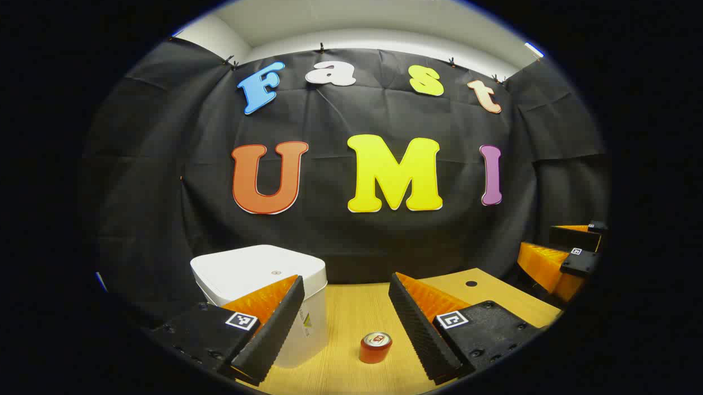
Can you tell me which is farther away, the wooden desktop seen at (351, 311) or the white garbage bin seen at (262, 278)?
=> the wooden desktop
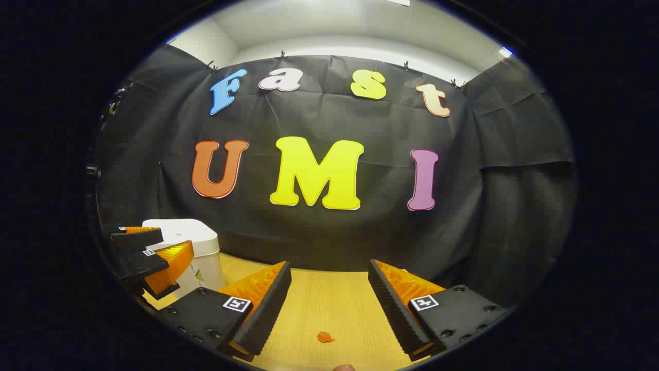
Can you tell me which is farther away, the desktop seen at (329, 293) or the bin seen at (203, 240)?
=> the desktop
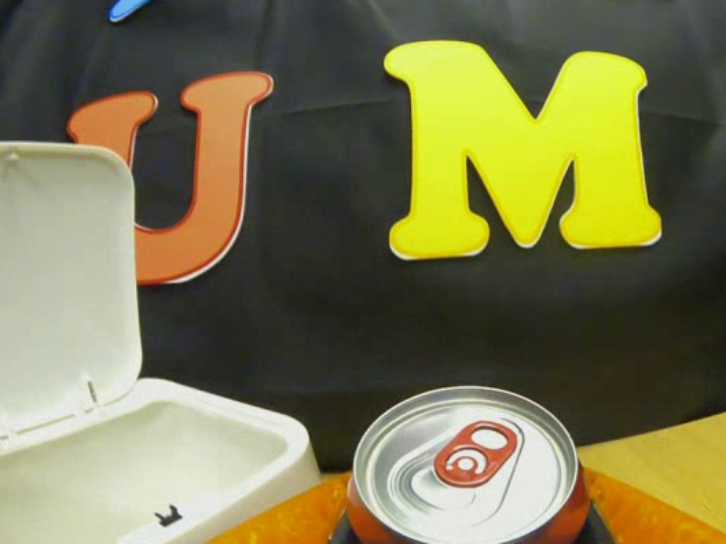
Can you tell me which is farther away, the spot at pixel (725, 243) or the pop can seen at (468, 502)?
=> the spot at pixel (725, 243)
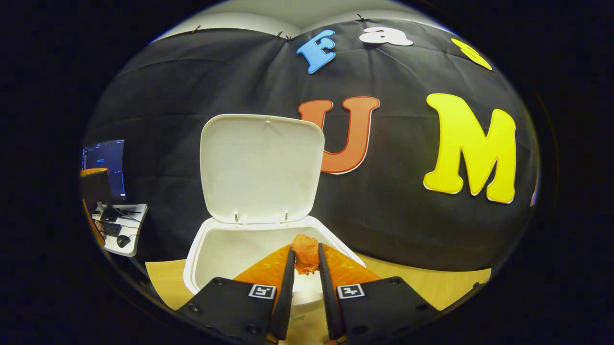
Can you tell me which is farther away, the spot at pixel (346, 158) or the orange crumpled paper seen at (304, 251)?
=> the spot at pixel (346, 158)
